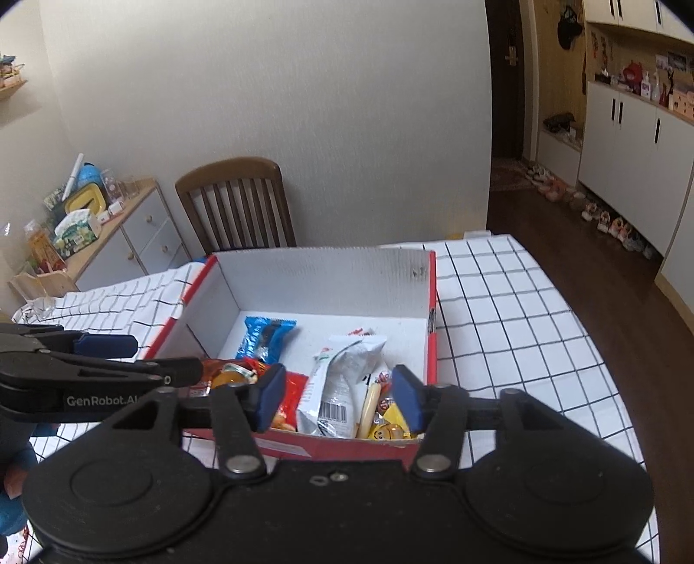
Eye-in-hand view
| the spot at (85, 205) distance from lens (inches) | 32.0 |
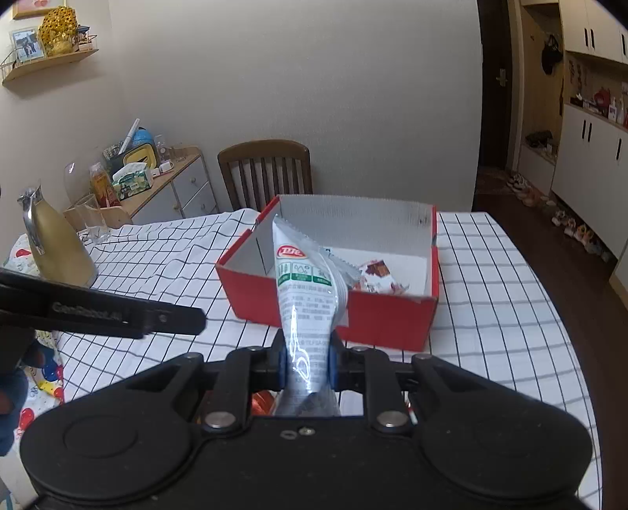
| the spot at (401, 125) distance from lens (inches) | 42.4 |
